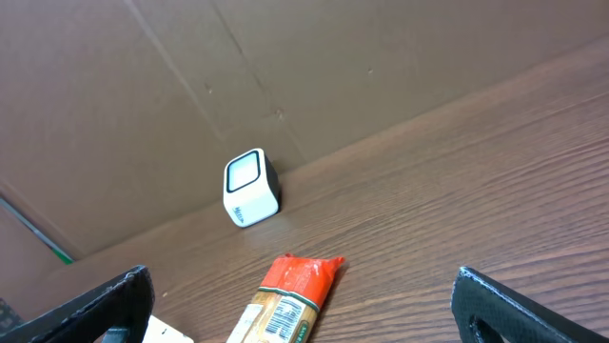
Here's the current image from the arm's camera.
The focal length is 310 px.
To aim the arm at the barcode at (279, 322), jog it 2.2 centimetres left and 17.9 centimetres down.
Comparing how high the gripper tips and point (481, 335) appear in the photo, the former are higher.
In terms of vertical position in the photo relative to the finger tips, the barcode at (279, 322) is further down.
